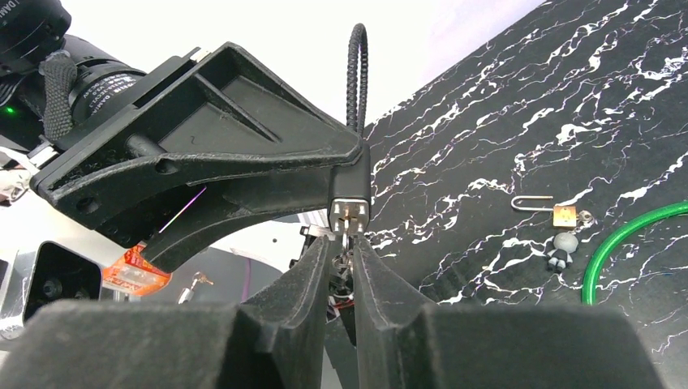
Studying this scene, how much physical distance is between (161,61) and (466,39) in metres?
0.547

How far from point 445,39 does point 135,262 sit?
744 millimetres

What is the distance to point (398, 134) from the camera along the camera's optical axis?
2.181 feet

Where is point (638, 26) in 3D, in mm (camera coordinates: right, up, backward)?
(464, 272, -550)

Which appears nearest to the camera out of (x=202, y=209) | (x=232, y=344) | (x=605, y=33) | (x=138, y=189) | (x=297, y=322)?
(x=232, y=344)

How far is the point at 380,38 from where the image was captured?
2.071 feet

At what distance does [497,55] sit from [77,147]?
68.6cm

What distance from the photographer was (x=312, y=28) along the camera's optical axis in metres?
0.578

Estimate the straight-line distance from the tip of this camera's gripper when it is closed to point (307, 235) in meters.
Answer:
0.309

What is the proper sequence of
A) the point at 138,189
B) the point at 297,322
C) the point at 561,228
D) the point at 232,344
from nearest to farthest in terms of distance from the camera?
the point at 232,344 < the point at 297,322 < the point at 138,189 < the point at 561,228

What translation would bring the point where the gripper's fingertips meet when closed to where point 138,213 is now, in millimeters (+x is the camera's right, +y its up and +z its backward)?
(-98, 12, -21)

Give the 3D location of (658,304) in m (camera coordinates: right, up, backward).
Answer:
(0.348, -0.118, -0.386)

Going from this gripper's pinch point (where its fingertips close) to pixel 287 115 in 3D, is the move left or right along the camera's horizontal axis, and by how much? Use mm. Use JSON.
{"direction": "left", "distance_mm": 24}

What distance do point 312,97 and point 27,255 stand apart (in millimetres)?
574

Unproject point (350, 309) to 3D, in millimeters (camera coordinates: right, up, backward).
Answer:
(9, -172, -542)

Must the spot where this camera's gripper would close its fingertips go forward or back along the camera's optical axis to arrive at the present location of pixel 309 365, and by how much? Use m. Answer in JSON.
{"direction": "back", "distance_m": 0.060}

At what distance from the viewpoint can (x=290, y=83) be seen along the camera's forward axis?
63.8 cm

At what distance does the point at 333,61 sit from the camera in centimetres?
63.6

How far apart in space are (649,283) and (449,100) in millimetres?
405

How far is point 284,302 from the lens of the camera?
0.257 feet

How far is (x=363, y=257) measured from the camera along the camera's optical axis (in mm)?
116

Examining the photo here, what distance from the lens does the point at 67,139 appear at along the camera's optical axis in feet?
0.473

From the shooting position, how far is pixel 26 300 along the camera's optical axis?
0.143 m

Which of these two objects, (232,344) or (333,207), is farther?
(333,207)

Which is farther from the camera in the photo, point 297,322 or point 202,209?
point 202,209

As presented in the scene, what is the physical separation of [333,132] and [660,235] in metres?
0.467
